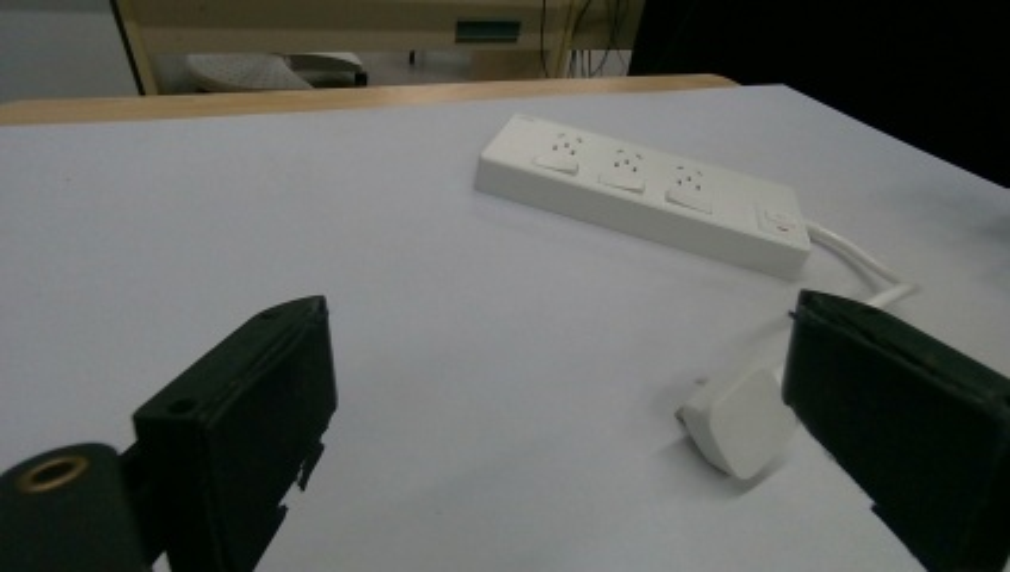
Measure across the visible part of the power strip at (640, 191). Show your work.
True size ~ 20.9 cm
Edges: (487, 147), (808, 239)
Size in the image = sqrt((808 - 487)**2 + (239 - 147)**2) = 334 px
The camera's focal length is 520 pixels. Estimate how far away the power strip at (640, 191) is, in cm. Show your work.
Distance = focal length * true size / size in the image = 520 * 20.9 / 334 = 32.5 cm
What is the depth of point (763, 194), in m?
0.354
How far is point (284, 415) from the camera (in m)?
0.075
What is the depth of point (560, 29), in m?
1.628
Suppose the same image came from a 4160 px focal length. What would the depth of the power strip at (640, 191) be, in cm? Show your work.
Distance = focal length * true size / size in the image = 4160 * 20.9 / 334 = 260.3 cm
